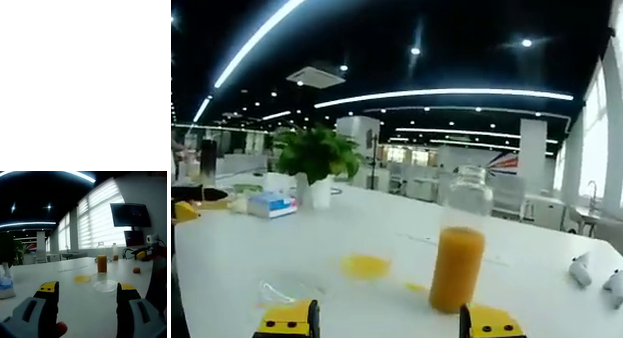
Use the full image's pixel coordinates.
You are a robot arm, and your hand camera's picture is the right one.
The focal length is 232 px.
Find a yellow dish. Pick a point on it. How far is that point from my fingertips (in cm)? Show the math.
Where the fingertips would meet: pixel (415, 288), depth ~ 12.8 cm
Yellow dish: pixel (365, 266), depth ~ 42.1 cm
Forward = object depth - fingertip depth = 42.1 - 12.8 = 29.3 cm
Right of the fingertips ~ -7.0 cm
Down from the fingertips ~ 8.2 cm
Straight-line distance = sqrt(forward**2 + right**2 + down**2) = sqrt(29.3**2 + (-7.0)**2 + 8.2**2) = 31.2 cm
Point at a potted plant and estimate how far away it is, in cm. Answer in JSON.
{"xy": [316, 159], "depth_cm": 76.2}
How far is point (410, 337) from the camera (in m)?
0.236
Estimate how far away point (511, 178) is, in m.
2.685
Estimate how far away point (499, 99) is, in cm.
425.2
